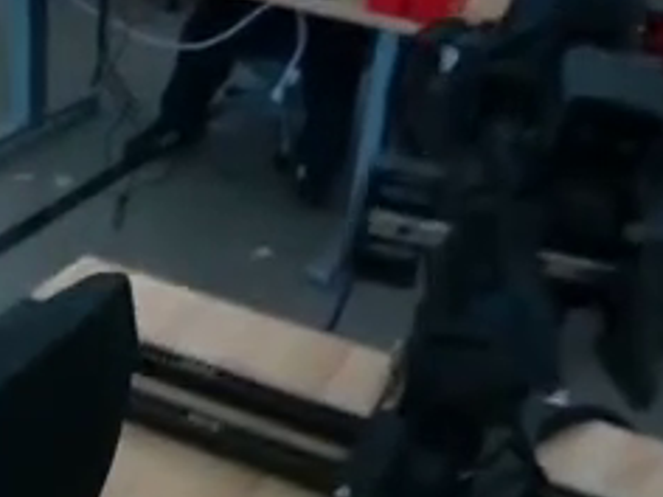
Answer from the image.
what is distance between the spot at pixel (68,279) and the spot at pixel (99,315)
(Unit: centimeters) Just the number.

78.3

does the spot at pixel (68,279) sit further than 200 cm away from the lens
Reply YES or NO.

NO.

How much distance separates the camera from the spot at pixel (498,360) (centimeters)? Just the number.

58.4

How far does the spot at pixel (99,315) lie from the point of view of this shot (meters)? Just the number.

0.095

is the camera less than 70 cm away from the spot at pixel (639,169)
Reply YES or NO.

YES.

